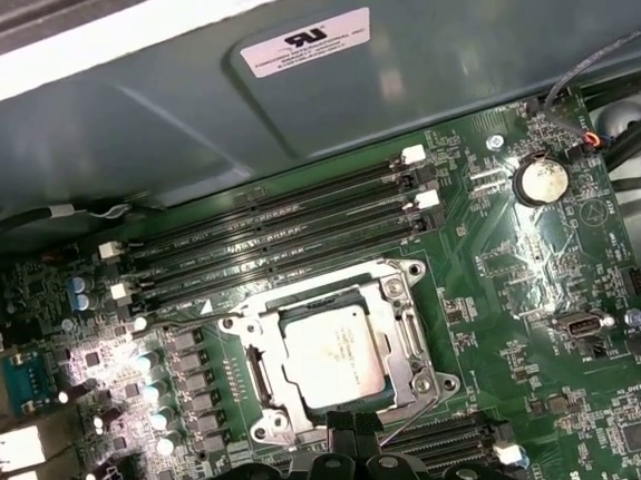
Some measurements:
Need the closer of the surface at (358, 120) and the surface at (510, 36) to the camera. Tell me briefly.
It's the surface at (510, 36).

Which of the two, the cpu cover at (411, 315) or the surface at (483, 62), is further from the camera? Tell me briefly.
The cpu cover at (411, 315), it's more distant.

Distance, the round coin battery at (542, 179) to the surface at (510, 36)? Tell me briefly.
I'd say 8.3cm.

